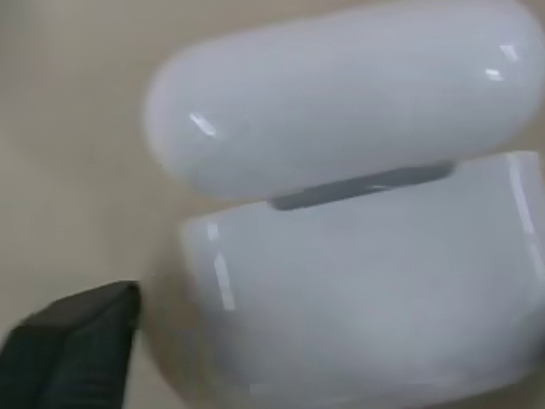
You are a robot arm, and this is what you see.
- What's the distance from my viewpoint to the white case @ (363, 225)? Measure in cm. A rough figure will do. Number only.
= 8
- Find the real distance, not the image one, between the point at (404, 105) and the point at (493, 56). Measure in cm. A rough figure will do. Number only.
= 1
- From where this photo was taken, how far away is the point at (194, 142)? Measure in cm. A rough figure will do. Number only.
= 8
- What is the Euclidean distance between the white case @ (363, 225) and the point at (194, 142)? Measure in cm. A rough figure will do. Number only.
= 2
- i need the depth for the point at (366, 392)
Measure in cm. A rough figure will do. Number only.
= 8
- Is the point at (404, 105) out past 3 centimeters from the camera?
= Yes.
